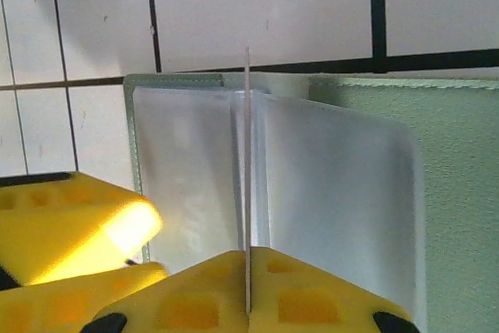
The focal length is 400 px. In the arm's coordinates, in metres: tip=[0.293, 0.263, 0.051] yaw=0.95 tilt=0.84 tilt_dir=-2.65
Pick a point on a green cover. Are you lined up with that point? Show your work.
Green cover: pixel (485, 132)
Where the gripper would land if it went straight down: (332, 227)
Offset right in the picture ≈ 0.040 m
Offset up in the picture ≈ 0.032 m
Picture right, in the arm's axes = (cos(yaw), sin(yaw)) = (cos(0.95), sin(0.95)) = (0.582, 0.813)
Picture up, in the arm's axes = (-sin(yaw), cos(yaw)) = (-0.813, 0.582)
Move = offset right × picture right + offset up × picture up = 0.040 × (0.582, 0.813) + 0.032 × (-0.813, 0.582) = (-0.003, 0.051) m
Target = tip + move = (0.293, 0.263) + (-0.003, 0.051) = (0.290, 0.314) m
Distance to move = √((-0.003)² + 0.051²) = 0.051 m
Lined up (within 0.02 m)? 0.051 ≥ 0.02, so no
